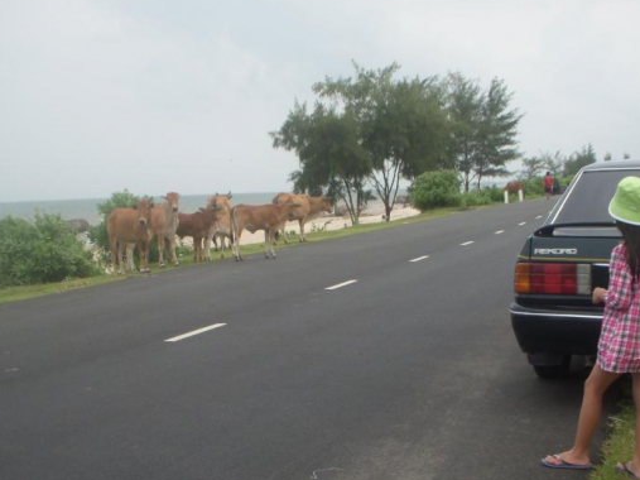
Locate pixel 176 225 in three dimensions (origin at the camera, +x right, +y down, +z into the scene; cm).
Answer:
(-361, -36, 2128)

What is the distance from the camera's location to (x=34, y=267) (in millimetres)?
19646

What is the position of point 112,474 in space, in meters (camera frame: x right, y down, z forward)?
(-1.29, 1.46, 5.25)

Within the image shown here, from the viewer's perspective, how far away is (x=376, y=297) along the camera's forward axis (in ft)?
41.1

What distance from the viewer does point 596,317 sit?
5929mm

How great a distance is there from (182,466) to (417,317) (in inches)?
223

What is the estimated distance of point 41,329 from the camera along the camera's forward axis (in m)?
11.4

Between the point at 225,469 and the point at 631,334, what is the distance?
2.61 metres

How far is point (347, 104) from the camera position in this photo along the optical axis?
53531 mm

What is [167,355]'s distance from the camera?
895 cm

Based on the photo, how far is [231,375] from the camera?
7818mm

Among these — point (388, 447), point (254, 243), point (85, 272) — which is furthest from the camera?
point (254, 243)

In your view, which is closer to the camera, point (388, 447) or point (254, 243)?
point (388, 447)

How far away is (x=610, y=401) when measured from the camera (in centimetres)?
638

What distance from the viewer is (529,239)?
6274 mm

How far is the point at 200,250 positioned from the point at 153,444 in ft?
54.9

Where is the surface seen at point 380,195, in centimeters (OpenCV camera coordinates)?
(407, -300, 5575)

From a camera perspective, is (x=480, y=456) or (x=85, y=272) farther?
(x=85, y=272)

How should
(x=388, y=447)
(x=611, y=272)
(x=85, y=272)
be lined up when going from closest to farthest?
(x=611, y=272) → (x=388, y=447) → (x=85, y=272)

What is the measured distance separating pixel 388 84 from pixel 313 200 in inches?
959

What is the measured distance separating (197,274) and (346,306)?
6.80m

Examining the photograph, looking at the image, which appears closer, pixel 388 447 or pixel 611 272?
pixel 611 272

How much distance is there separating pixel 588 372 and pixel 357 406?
2217 mm
